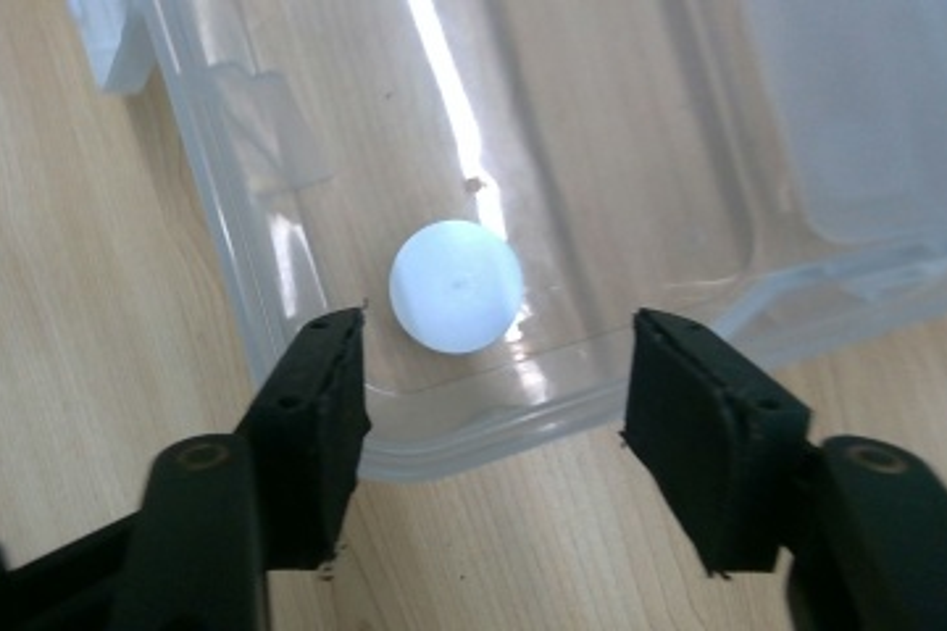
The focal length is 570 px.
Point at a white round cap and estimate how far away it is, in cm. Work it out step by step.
Pixel: (456, 285)
Edges: (390, 287), (522, 287)
Size in pixels = 522 − 390 = 132 px
Physical size ≈ 3.9 cm
Depth = focal length × physical size / size in pixels = 570 × 3.9 / 132 = 16.8 cm
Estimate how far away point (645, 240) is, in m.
0.230
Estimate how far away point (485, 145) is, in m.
0.226
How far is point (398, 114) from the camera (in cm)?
22.4
